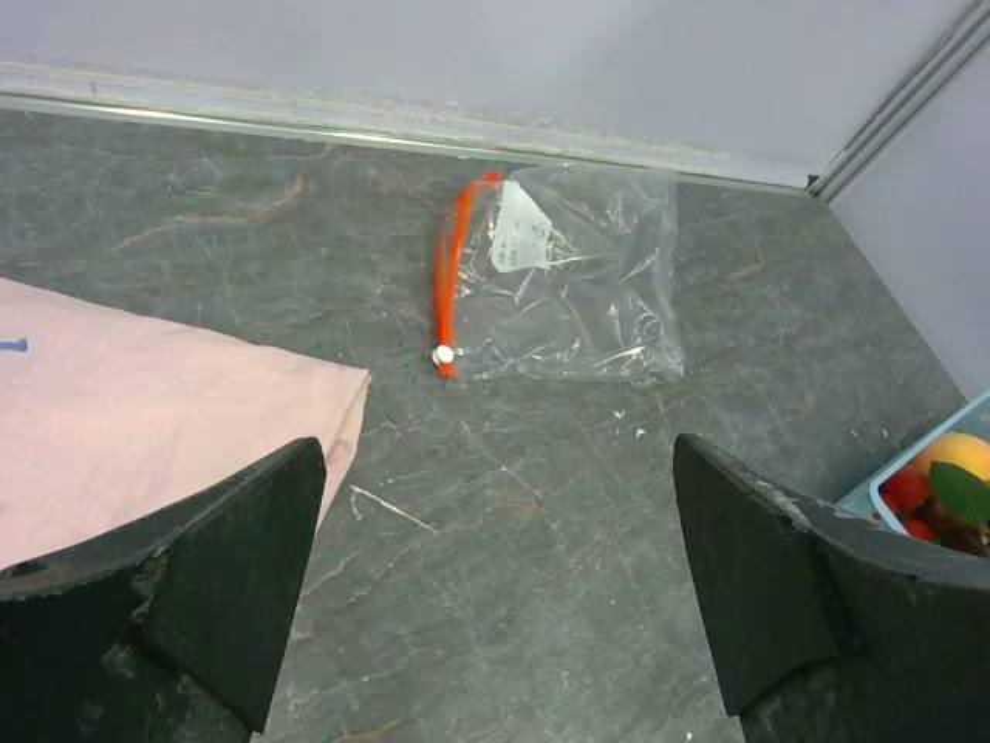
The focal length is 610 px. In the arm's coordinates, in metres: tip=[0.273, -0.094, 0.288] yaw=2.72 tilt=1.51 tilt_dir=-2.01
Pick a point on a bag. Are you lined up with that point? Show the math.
Bag: at (554, 263)
Going straight down, the gripper lands at: (350, 659)
Gap right in the image ≈ 0.134 m
Gap up in the image ≈ 0.339 m
Image right, in the arm's axes = (cos(yaw), sin(yaw)) = (cos(2.72), sin(2.72)) = (-0.912, 0.409)
Image up, in the arm's axes = (-sin(yaw), cos(yaw)) = (-0.409, -0.912)
Move = gap right × image right + gap up × image up = 0.134 × (-0.912, 0.409) + 0.339 × (-0.409, -0.912) = (-0.261, -0.254) m
New position = tip + move = (0.273, -0.094) + (-0.261, -0.254) = (0.012, -0.348) m
Distance to move = √((-0.261)² + (-0.254)²) = 0.364 m
Lined up (within 0.02 m)? 0.364 ≥ 0.02, so no
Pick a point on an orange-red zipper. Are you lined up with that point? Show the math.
Orange-red zipper: at (444, 271)
Going straight down, the gripper lands at: (350, 659)
Gap right in the image ≈ 0.034 m
Gap up in the image ≈ 0.310 m
Image right, in the arm's axes = (cos(yaw), sin(yaw)) = (cos(2.72), sin(2.72)) = (-0.912, 0.409)
Image up, in the arm's axes = (-sin(yaw), cos(yaw)) = (-0.409, -0.912)
Move = gap right × image right + gap up × image up = 0.034 × (-0.912, 0.409) + 0.310 × (-0.409, -0.912) = (-0.158, -0.269) m
New position = tip + move = (0.273, -0.094) + (-0.158, -0.269) = (0.115, -0.363) m
Distance to move = √((-0.158)² + (-0.269)²) = 0.312 m
Lined up (within 0.02 m)? 0.312 ≥ 0.02, so no
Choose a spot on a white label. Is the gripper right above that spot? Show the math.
White label: at (520, 236)
Going straight down, the gripper lands at: (350, 659)
Gap right in the image ≈ 0.097 m
Gap up in the image ≈ 0.353 m
Image right, in the arm's axes = (cos(yaw), sin(yaw)) = (cos(2.72), sin(2.72)) = (-0.912, 0.409)
Image up, in the arm's axes = (-sin(yaw), cos(yaw)) = (-0.409, -0.912)
Move = gap right × image right + gap up × image up = 0.097 × (-0.912, 0.409) + 0.353 × (-0.409, -0.912) = (-0.233, -0.282) m
New position = tip + move = (0.273, -0.094) + (-0.233, -0.282) = (0.040, -0.376) m
Distance to move = √((-0.233)² + (-0.282)²) = 0.366 m
Lined up (within 0.02 m)? 0.366 ≥ 0.02, so no
